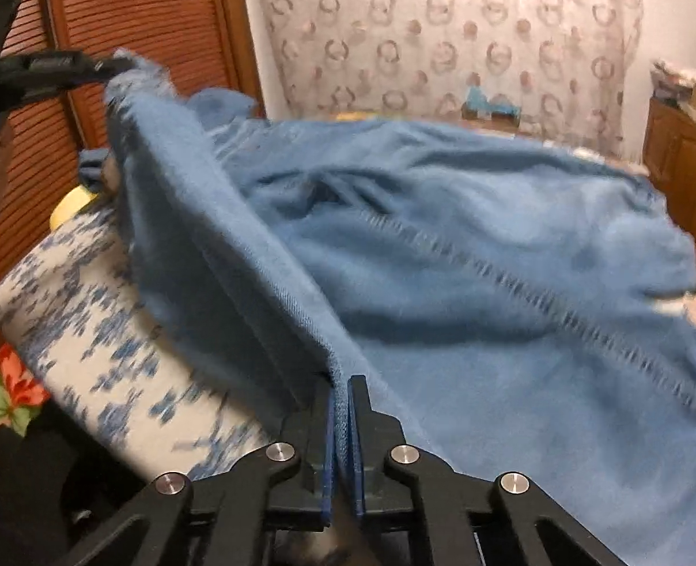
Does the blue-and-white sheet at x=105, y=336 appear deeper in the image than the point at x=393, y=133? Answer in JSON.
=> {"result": false}
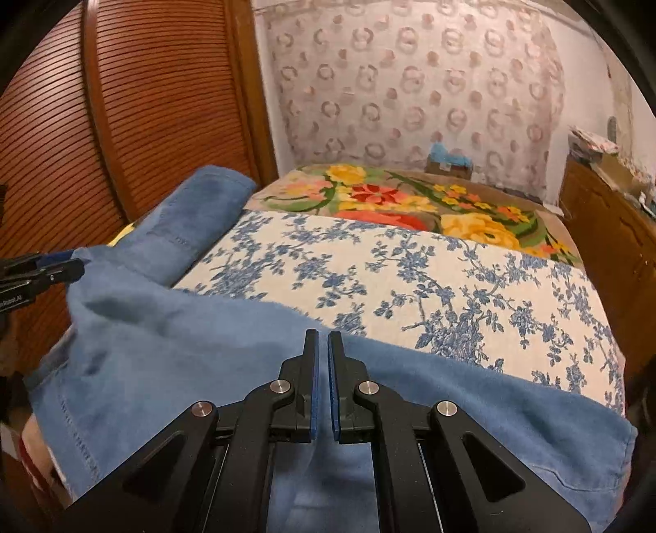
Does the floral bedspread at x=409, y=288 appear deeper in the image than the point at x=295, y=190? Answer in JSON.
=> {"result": false}
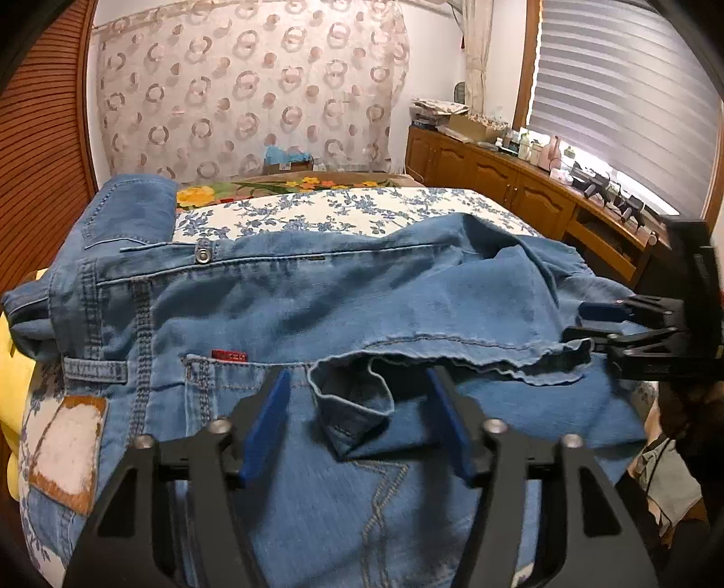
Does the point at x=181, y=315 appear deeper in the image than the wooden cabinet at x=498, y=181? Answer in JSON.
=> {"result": false}
